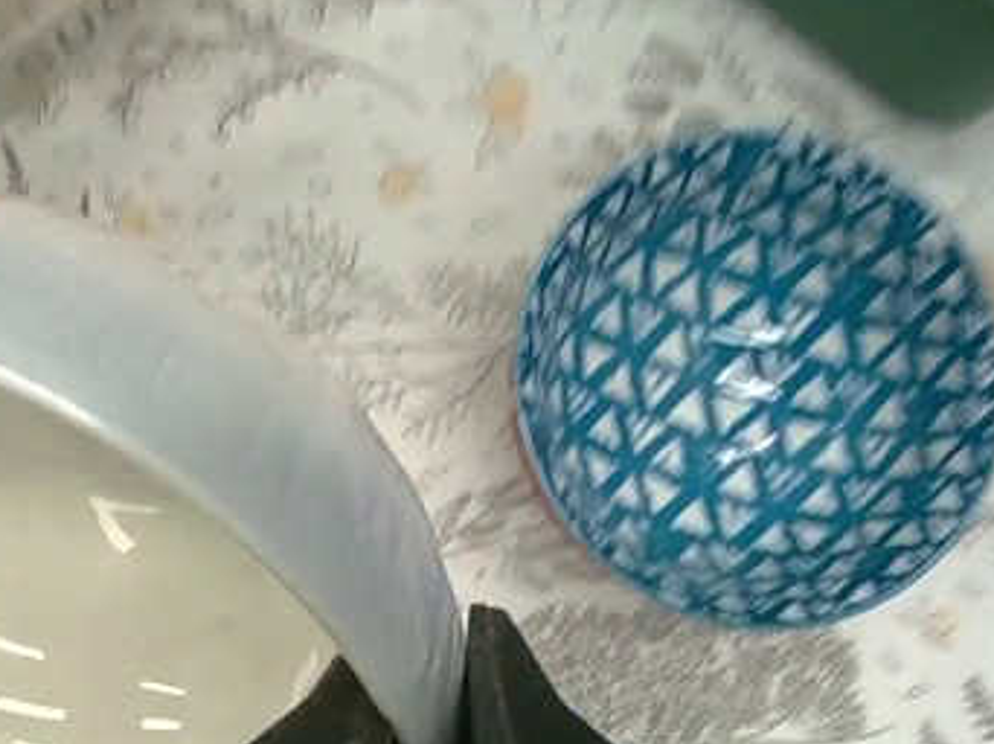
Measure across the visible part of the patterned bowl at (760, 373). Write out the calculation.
Real size ≈ 11.5 cm
Edges: (584, 203), (937, 556)
Apparent size = √((937 - 584)² + (556 - 203)²) = 499 px
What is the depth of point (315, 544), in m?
0.11
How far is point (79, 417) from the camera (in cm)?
9.5
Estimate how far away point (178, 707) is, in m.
0.18
